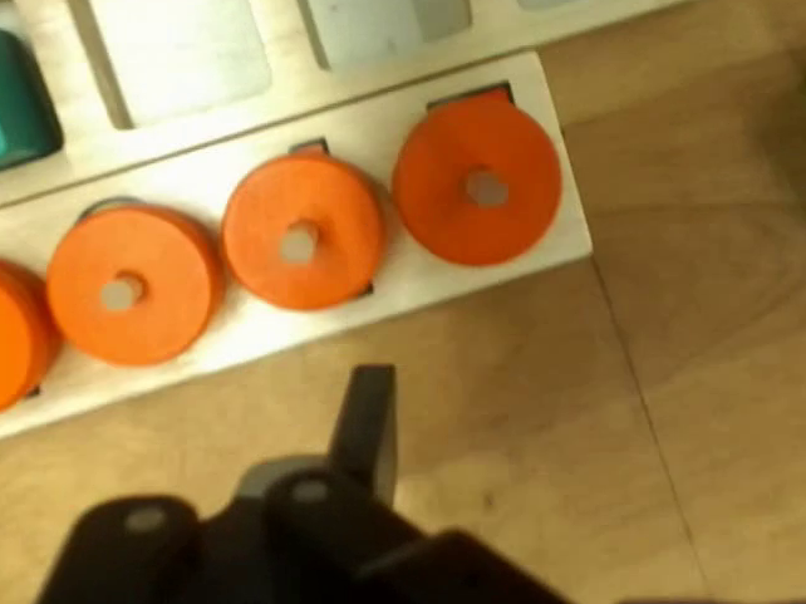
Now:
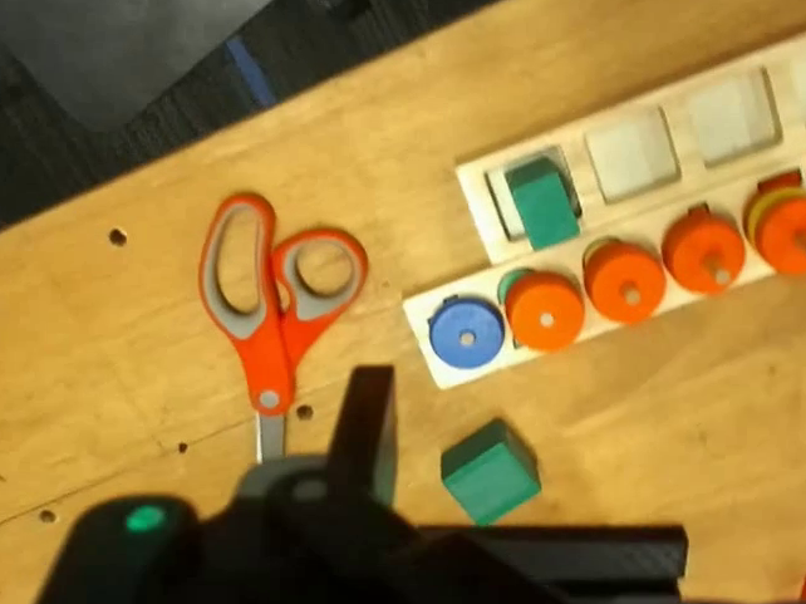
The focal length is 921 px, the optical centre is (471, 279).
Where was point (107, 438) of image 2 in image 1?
out of view
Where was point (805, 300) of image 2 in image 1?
[544, 361]
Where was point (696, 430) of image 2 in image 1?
out of view
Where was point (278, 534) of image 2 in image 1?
on the gripper
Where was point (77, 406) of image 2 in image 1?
out of view
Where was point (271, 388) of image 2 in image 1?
out of view
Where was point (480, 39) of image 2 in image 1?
out of view
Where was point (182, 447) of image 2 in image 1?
out of view
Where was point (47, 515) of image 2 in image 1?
out of view
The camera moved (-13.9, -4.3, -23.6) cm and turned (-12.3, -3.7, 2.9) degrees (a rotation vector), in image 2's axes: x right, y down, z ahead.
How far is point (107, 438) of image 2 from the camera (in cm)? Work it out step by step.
In image 1: out of view, so can't triangulate
Depth by eye ≈ 49.9 cm
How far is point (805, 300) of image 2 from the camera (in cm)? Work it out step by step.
In image 1: (544, 361)
Lens distortion: small
Without the rotation = (544, 361) rotated by (12.3, 3.7, -2.9) degrees = (604, 157)
Parallax in x = 604 − 805 = -201 px
Pixels from centre = 604 − 471 = 133 px
Depth = (focal length × move right − pixels from centre × move ahead) / parallax = (921 × (-13.9) − 133 × (-23.6)) / (-201) = (-12801.9 − (-3138.8)) / (-201) = -9663.1 / (-201) = 48.1 cm
